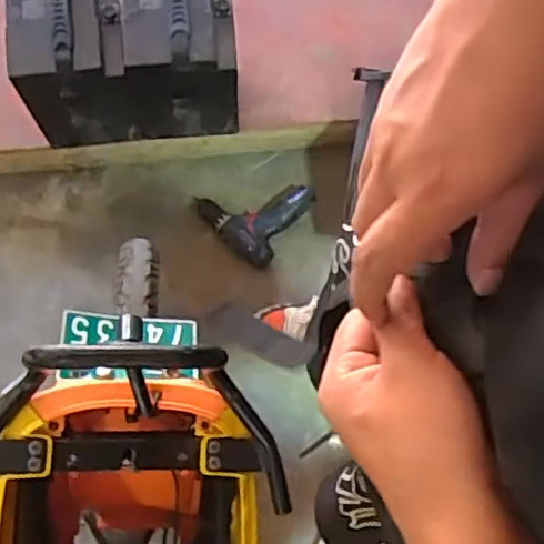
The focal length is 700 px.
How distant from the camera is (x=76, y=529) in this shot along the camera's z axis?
1.017 meters

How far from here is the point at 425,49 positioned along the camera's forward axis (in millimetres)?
276

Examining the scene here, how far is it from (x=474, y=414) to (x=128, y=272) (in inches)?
31.43

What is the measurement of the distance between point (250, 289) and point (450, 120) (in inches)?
45.01

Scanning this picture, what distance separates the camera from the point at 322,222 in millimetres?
1428

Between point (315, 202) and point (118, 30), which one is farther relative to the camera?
point (315, 202)

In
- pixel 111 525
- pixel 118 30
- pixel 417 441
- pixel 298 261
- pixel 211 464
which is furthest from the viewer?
pixel 298 261

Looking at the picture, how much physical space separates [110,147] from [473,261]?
1.220 meters

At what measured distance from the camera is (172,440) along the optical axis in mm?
750

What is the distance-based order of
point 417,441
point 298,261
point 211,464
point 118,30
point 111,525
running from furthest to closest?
point 298,261, point 118,30, point 111,525, point 211,464, point 417,441

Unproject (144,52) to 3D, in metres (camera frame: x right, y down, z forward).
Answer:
(-0.202, -0.349, 1.120)

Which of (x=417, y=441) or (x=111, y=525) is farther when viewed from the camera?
(x=111, y=525)

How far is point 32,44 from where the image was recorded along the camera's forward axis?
3.619 ft

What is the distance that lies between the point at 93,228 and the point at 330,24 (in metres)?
0.644

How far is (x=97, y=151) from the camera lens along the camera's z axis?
142.4 cm

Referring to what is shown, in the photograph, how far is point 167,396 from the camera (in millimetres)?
747

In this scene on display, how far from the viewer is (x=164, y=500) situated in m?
0.959

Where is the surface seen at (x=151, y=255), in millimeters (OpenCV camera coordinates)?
(-182, -24, 1065)

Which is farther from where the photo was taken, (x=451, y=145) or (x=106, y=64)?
(x=106, y=64)

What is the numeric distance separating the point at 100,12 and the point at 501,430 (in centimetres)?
105.8

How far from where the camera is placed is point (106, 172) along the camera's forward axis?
57.59 inches

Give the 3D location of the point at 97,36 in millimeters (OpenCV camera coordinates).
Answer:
(-277, -374, 1116)

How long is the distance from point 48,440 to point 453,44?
1.939 feet
